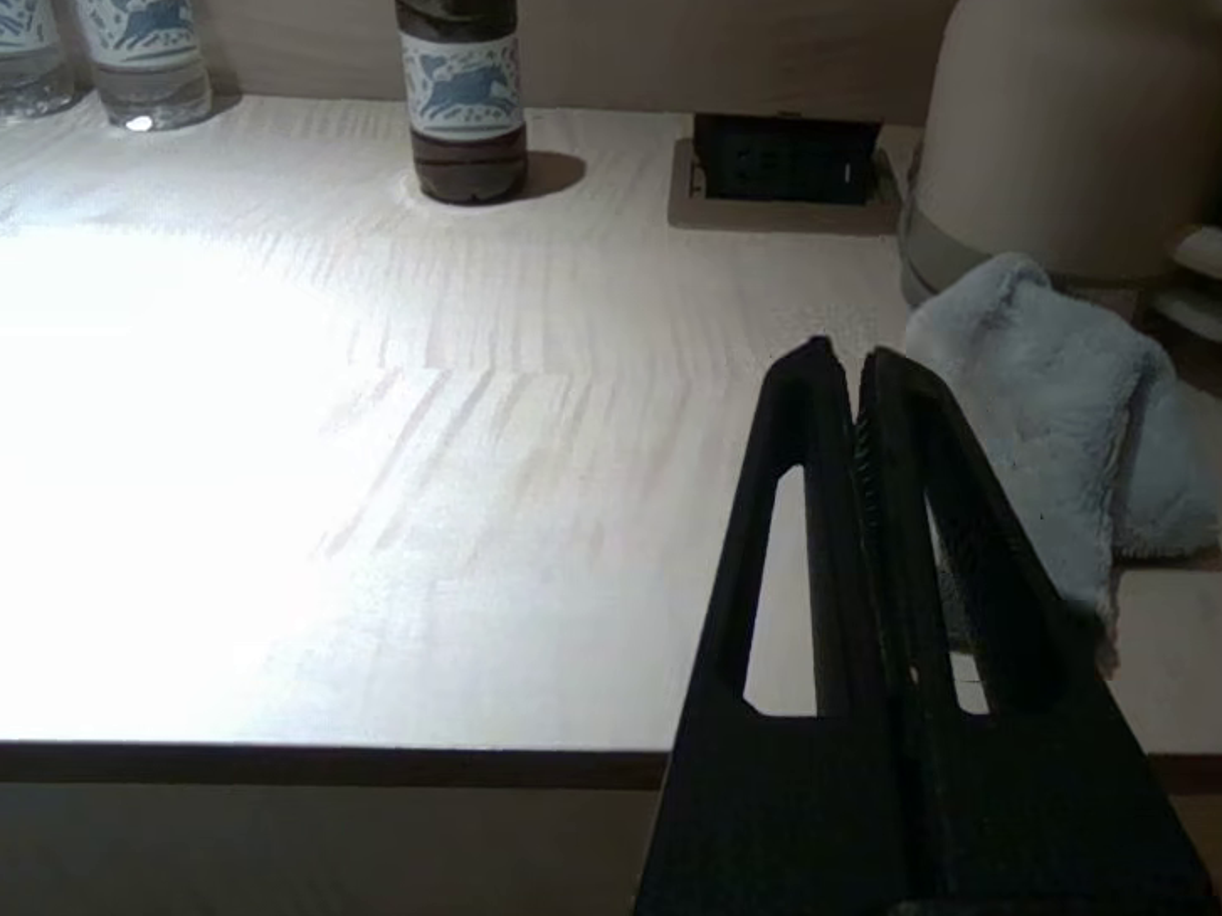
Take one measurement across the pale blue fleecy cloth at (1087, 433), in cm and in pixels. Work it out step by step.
True size ≈ 12.8 cm
Edges: (980, 266), (1166, 556)
Size in pixels = √((1166 − 980)² + (556 − 266)²) = 345 px
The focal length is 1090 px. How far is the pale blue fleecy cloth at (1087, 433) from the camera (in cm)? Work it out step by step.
Depth = focal length × true size ÷ size in pixels = 1090 × 12.8 ÷ 345 = 40.4 cm
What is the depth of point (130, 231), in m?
0.57
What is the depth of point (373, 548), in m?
0.39
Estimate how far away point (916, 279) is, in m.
0.55
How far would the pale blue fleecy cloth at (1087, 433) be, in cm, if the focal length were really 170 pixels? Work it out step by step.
Depth = focal length × true size ÷ size in pixels = 170 × 12.8 ÷ 345 = 6.3 cm
